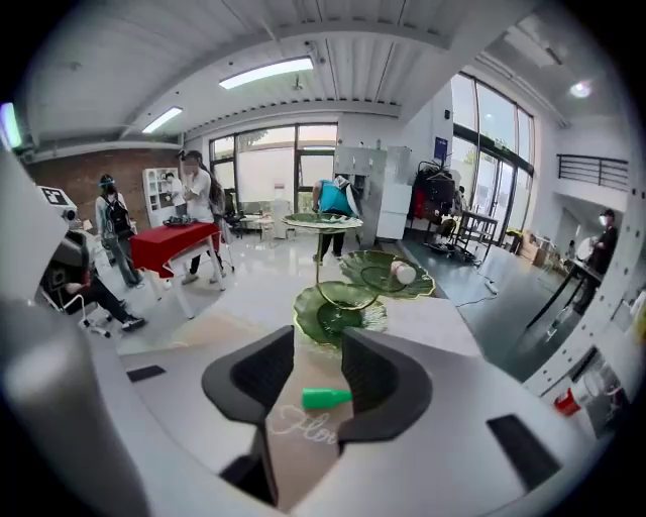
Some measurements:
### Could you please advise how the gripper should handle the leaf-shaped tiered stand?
Gently, keeping it upright and level.

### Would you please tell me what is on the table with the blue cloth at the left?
The cloth on the table at the left is actually red, and there are some dark items on top of it.

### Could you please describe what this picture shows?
A wide-angle view from a gripper shows its two dark jaws over a pale table with a tiered stand, in a bright, high-ceilinged room where several people are standing or sitting.

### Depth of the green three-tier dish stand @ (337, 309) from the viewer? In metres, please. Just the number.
0.42

